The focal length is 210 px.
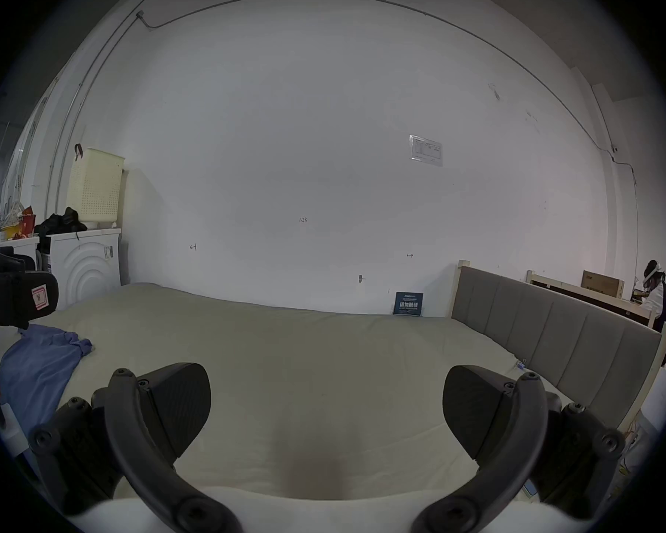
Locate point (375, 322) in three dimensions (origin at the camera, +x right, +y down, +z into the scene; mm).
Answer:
(208, 275, 999)

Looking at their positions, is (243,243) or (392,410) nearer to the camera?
(392,410)

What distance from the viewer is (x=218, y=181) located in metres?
1.00

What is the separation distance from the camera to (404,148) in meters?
1.04

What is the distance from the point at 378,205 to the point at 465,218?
58.6 centimetres

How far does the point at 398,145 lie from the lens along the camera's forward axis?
1039 millimetres

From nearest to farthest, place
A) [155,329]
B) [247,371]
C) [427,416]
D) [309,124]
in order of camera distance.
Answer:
[427,416], [247,371], [155,329], [309,124]

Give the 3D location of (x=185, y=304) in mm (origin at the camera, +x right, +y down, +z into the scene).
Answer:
(-735, 193, 870)

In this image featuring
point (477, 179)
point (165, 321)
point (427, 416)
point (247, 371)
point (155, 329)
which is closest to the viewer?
point (427, 416)

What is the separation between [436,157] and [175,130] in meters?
1.67

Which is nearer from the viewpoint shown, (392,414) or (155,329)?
(392,414)

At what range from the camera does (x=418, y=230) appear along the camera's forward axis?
1.12 meters

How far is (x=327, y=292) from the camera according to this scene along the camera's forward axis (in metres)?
1.13

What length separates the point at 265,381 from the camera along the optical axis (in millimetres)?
488

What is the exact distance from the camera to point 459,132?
3.412 ft

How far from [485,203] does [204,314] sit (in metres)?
1.74

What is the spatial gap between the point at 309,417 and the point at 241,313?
2.158 ft

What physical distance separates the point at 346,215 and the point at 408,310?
65.8 centimetres

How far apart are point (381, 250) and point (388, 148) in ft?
1.92

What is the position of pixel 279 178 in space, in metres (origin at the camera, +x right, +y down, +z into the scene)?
(-0.281, -0.466, 1.029)

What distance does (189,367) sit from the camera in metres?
0.07

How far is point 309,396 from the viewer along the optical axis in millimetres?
458

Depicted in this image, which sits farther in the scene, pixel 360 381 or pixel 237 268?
pixel 237 268
